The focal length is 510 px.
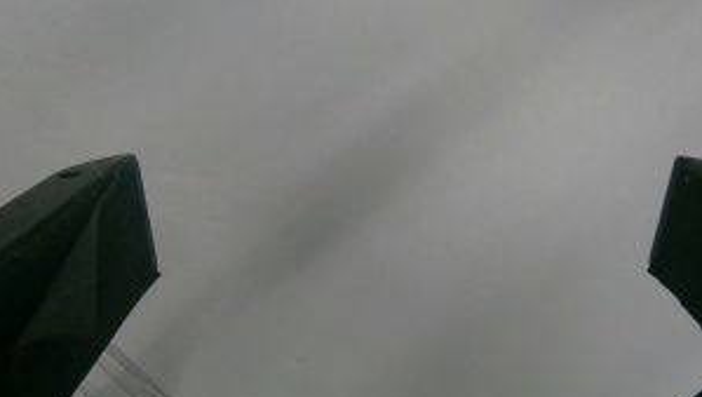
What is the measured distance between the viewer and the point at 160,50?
15.7cm

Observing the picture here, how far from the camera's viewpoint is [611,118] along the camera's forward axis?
6.62 inches

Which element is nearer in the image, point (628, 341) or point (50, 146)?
point (50, 146)

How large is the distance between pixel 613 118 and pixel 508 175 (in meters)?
0.041

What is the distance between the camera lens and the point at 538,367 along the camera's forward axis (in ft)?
0.599

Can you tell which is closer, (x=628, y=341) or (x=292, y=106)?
(x=292, y=106)

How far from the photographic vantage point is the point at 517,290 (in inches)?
6.96

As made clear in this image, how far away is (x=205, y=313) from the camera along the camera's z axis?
172 mm

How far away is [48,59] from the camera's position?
0.511ft

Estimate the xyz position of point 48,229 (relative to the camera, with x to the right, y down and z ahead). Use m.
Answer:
(-0.038, 0.004, 0.066)

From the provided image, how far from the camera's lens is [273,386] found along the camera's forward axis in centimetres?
17.8

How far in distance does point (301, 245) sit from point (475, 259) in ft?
0.196

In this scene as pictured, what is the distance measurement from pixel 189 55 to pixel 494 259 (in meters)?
0.119

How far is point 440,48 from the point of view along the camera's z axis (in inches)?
6.35

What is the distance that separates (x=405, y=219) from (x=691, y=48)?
0.113 meters

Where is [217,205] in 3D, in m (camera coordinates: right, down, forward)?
(-0.043, 0.002, 0.166)

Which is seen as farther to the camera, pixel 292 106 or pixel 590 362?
pixel 590 362

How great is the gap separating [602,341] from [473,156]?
0.086 m

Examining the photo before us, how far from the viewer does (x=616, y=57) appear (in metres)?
0.165

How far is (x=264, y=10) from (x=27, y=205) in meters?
0.105

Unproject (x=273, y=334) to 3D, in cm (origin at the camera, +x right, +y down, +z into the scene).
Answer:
(-2.6, 4.6, 17.5)
